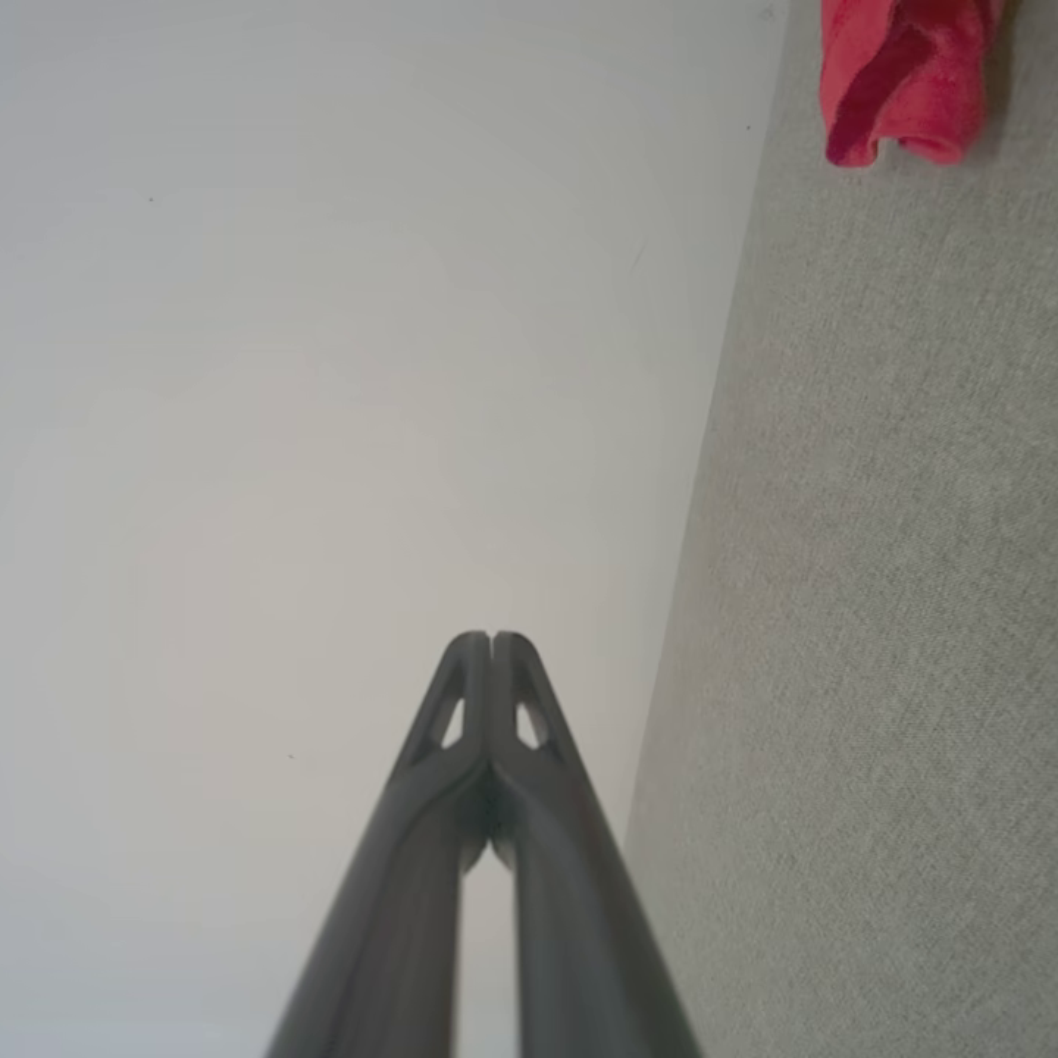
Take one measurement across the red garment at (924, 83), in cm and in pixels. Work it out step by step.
Actual span ≈ 4.0 cm
Opposite edges: (820, 83), (983, 83)
Span in the image = 983 - 820 = 163 px
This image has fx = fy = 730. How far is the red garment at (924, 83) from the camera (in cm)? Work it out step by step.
Depth = focal length * actual span / span in the image = 730 * 4.0 / 163 = 17.9 cm
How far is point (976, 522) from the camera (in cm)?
17.6
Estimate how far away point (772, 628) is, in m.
0.289
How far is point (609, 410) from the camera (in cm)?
57.5
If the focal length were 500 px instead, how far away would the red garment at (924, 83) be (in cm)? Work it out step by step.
Depth = focal length * actual span / span in the image = 500 * 4.0 / 163 = 12.3 cm
